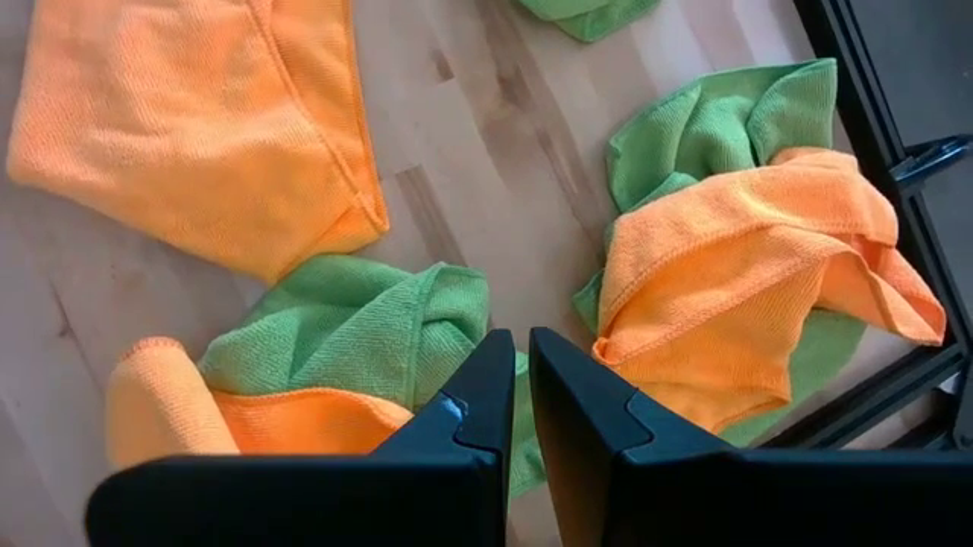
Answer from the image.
jaw tips to the lime green towel seen at (589, 25) forward along the gripper's pointing direction (millimeters)	272
TCP correction for the lime green towel seen at (589, 25) (millimeters; use signs: + is right and up)	[60, 95]
the orange towel seen at (765, 243) lateral displacement from the gripper axis (millimeters; count right as positive)	146
approach-axis distance from the jaw tips to the orange towel seen at (765, 243) (millimeters)	166
